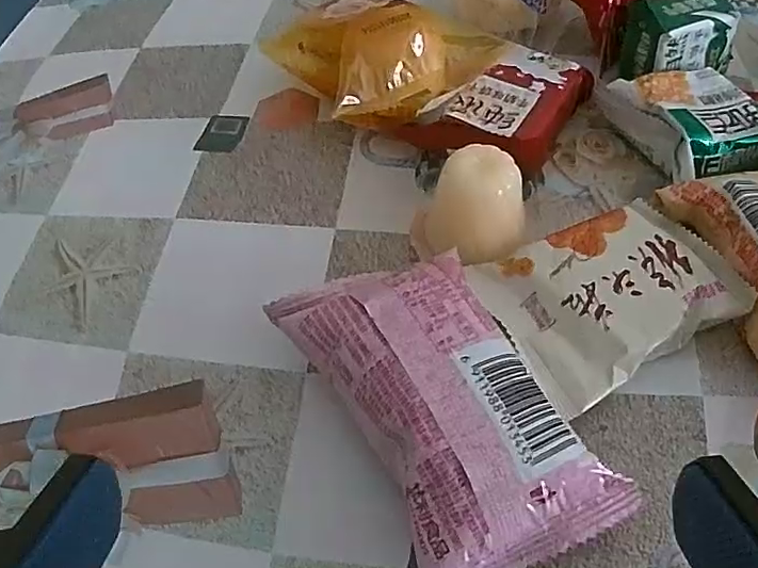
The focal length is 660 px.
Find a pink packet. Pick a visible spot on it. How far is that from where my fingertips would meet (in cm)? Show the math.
Where the fingertips would meet: pixel (391, 442), depth ~ 13.1 cm
Pink packet: pixel (499, 481), depth ~ 15.5 cm
Ahead = object depth - fingertip depth = 15.5 - 13.1 = 2.4 cm
Right of the fingertips ~ 2.7 cm
Down from the fingertips ~ 1.7 cm
Total distance = sqrt(ahead**2 + right**2 + down**2) = sqrt(2.4**2 + 2.7**2 + 1.7**2) = 4.0 cm
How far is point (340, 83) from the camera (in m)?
0.231
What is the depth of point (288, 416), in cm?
20.5
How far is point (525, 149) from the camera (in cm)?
24.4
